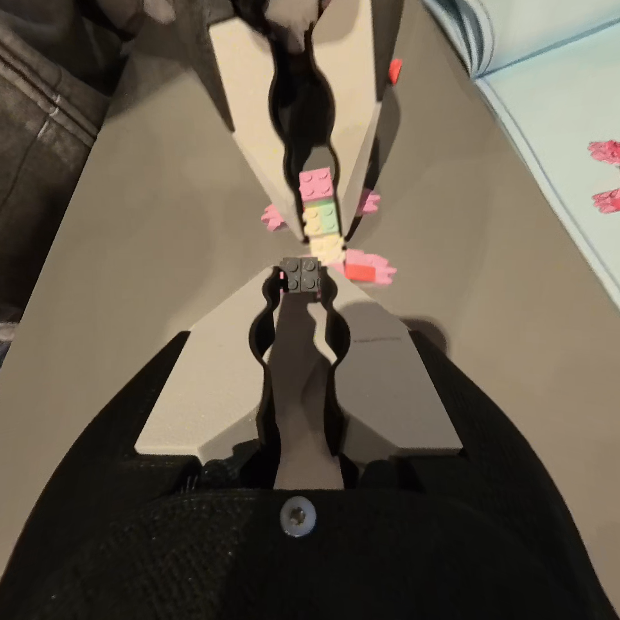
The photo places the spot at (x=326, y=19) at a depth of 124 mm.
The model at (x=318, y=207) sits 166 mm from the camera.
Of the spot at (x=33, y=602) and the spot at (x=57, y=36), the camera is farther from the spot at (x=57, y=36).
